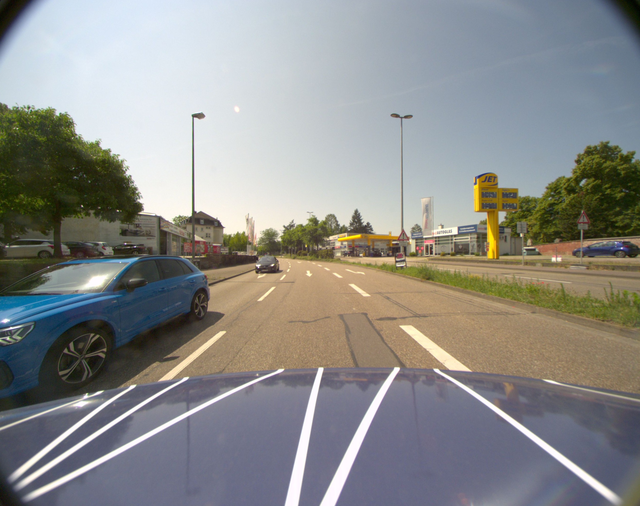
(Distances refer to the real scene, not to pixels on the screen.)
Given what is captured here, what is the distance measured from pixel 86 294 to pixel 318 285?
8349 millimetres

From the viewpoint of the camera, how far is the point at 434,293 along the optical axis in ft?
28.3

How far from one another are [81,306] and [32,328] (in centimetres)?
62

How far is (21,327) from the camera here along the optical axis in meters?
2.37

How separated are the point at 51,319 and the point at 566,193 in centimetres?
6295

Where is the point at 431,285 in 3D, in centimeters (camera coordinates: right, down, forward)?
(482, 133, 980)

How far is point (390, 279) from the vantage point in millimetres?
12820

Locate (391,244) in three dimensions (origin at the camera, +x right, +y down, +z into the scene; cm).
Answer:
(1839, -277, 5901)

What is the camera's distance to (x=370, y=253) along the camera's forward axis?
56.4 metres

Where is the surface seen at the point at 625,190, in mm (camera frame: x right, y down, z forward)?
(49121, -10501, 36277)

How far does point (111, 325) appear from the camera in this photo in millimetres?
3119

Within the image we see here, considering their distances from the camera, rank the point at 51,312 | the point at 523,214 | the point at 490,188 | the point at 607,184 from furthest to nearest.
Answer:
the point at 523,214, the point at 607,184, the point at 490,188, the point at 51,312

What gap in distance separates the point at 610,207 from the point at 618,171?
565cm

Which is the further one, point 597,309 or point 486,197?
point 486,197

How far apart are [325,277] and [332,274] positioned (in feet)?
5.48

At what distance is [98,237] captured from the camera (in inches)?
1139

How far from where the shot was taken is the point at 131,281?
3.96 m

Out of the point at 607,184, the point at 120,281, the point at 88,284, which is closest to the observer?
the point at 120,281

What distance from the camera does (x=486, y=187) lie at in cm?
2035

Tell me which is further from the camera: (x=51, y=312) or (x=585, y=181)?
(x=585, y=181)

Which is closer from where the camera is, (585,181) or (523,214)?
(585,181)

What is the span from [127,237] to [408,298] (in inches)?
1435

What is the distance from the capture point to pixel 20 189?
11.0m
